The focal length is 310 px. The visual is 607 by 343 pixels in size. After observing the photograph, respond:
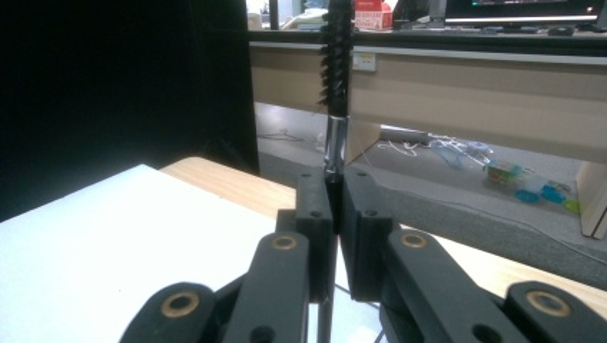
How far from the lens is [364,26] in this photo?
1.562 m

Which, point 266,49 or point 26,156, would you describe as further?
point 266,49

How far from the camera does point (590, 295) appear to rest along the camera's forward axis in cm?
28.8

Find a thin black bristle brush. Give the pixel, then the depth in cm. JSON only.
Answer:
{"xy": [337, 57], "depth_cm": 8.7}

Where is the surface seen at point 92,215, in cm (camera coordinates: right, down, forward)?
(-26.9, 5.6, 39.5)

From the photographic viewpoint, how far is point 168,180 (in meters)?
0.470

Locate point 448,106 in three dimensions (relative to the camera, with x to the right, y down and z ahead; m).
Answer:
(0.632, -0.282, 1.346)

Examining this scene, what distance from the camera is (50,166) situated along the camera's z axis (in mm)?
957

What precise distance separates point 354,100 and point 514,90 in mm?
685

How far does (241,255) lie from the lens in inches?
12.69

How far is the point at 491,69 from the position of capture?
1.185 metres

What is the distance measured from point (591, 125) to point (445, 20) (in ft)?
2.654

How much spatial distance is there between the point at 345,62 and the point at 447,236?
1.412 meters

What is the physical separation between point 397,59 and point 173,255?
1306 millimetres

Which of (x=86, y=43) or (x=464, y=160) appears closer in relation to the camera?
(x=86, y=43)

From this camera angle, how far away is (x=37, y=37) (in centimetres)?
86.7

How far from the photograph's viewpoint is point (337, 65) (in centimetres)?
8.8

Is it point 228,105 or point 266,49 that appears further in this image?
point 266,49
